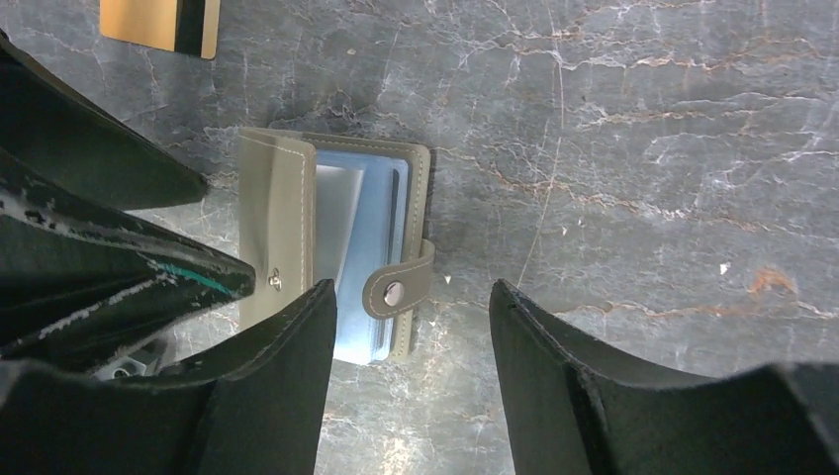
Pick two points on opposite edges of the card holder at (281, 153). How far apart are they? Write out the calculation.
True size ≈ 8.3 cm
Opposite edges: (240, 245), (432, 245)
Size in pixels = 432 - 240 = 192 px
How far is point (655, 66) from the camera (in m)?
0.173
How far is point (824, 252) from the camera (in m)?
0.184
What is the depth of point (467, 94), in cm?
18.2
